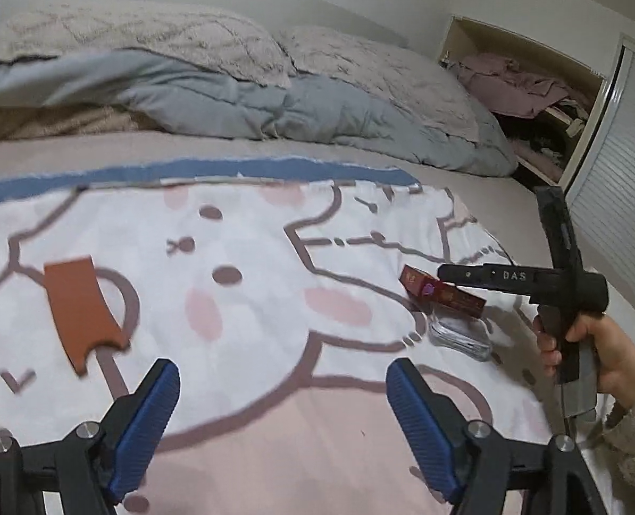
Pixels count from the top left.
(1) If you stretched a string from the surface at <315, 6> straight to the surface at <330, 306>, how long would it be?
Options: 37.8 cm | 65.9 cm | 115.0 cm | 21.7 cm
Solution: 115.0 cm
(2) Estimate depth: the surface at <315, 6>.
Options: 131.6 cm | 92.7 cm
Solution: 92.7 cm
(3) Distance from camera: which is greater, the surface at <377, 282> or the surface at <158, 259>?
Options: the surface at <377, 282> | the surface at <158, 259>
Solution: the surface at <377, 282>
(4) How do the surface at <346, 422> and the surface at <330, 306> compare, which is closer to the camera?
Options: the surface at <346, 422> | the surface at <330, 306>
Solution: the surface at <346, 422>
(5) How far does the camera sit from the surface at <2, 281>?
Options: 17.7 cm | 46.8 cm | 28.7 cm | 10.8 cm
Solution: 17.7 cm
(6) Depth of the surface at <140, 297> from the viewer?
Options: 40.2 cm | 22.4 cm | 12.4 cm | 72.3 cm
Solution: 22.4 cm
